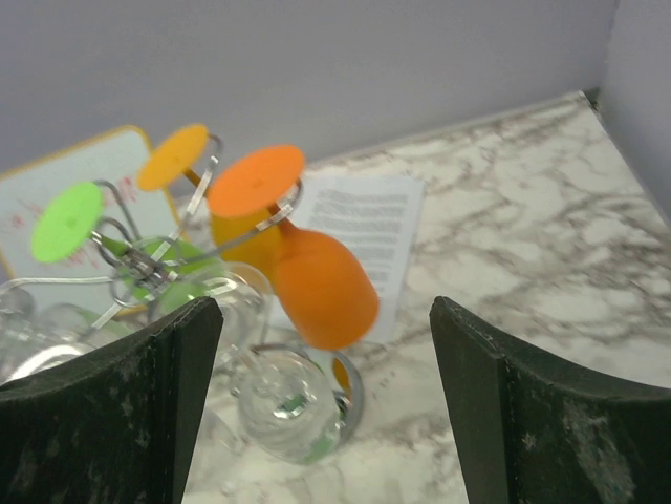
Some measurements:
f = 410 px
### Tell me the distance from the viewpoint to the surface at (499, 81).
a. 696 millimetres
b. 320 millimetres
a. 696 millimetres

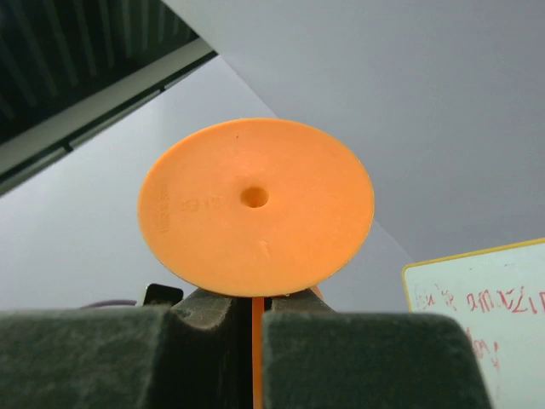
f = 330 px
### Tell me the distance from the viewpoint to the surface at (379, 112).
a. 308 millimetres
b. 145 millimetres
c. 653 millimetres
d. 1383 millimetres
c. 653 millimetres

